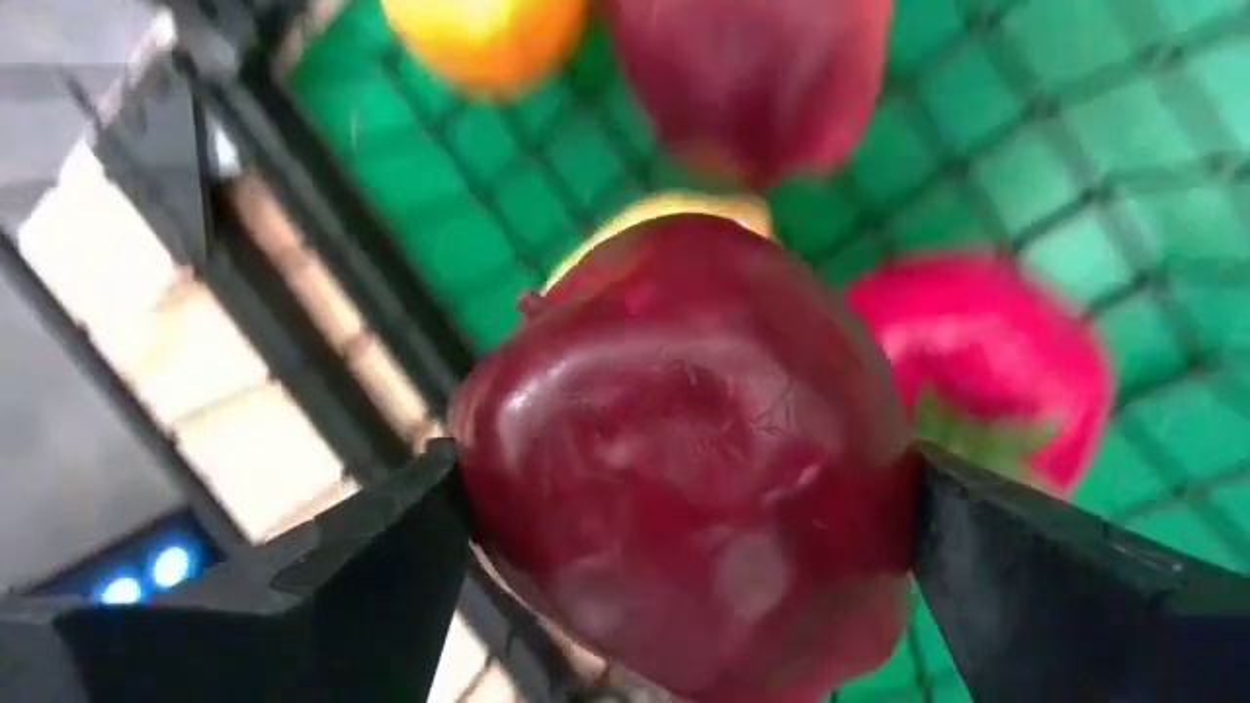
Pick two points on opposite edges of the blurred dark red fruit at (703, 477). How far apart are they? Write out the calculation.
Real size ≈ 6.5 cm
Endpoints: (514, 594), (887, 364)
Apparent size = sqrt((887 - 514)^2 + (594 - 364)^2) = 438 px
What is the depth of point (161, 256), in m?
0.265
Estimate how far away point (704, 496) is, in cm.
8.1
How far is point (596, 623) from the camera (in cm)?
8.8
